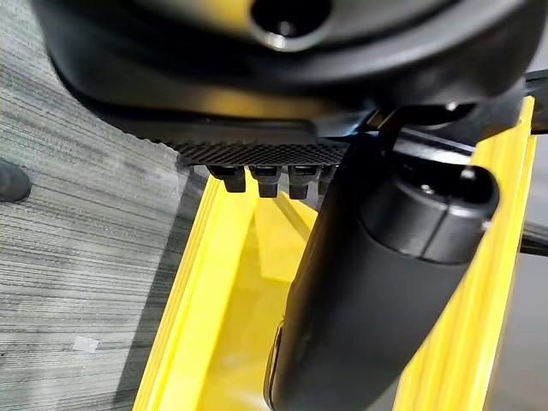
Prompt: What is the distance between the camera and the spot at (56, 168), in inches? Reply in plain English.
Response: The spot at (56, 168) is at a depth of 18.2 in.

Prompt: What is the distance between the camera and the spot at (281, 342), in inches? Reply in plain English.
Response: The spot at (281, 342) is at a depth of 3.2 in.

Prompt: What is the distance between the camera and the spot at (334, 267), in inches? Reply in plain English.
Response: The spot at (334, 267) is at a depth of 2.4 in.

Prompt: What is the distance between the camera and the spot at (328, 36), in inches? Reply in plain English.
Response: The spot at (328, 36) is at a depth of 1.7 in.

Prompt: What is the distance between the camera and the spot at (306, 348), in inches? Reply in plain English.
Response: The spot at (306, 348) is at a depth of 2.8 in.

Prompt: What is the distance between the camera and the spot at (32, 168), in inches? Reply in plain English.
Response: The spot at (32, 168) is at a depth of 17.3 in.

